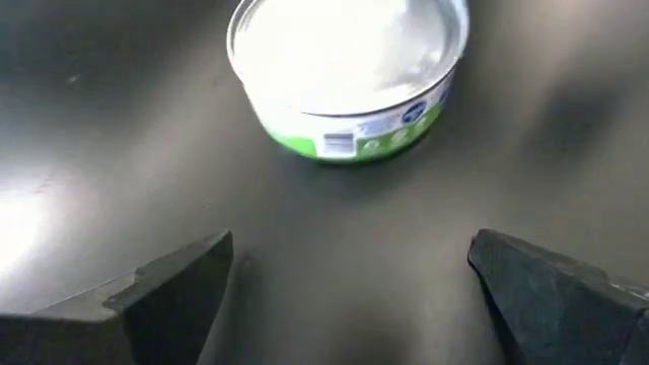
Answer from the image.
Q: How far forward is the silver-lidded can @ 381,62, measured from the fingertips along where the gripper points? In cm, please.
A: 0.8cm.
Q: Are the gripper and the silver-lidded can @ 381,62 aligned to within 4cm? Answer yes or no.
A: No.
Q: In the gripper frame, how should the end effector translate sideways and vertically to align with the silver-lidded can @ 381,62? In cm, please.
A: 0.6cm to the right, then 5.7cm up.
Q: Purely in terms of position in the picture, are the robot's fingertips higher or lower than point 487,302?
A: Higher.
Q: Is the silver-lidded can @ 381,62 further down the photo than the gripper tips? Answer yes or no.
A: No.
